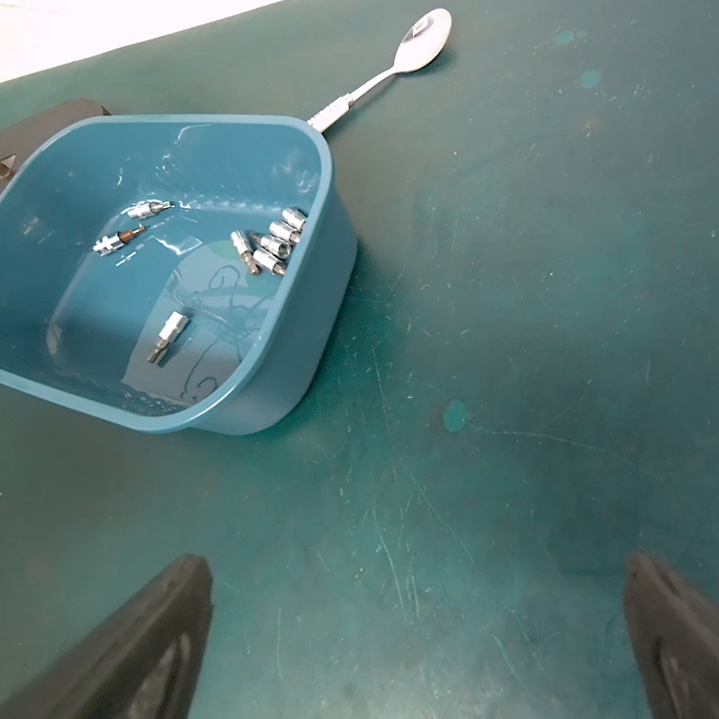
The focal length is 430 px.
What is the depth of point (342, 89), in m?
0.345
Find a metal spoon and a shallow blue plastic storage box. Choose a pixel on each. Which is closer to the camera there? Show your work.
Metal spoon: pixel (401, 61), depth: about 33.1 cm
Shallow blue plastic storage box: pixel (313, 308), depth: about 22.4 cm
Depths: 22.4 < 33.1
Closer to the camera: shallow blue plastic storage box
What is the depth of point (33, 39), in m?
0.458
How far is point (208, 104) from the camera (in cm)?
38.7
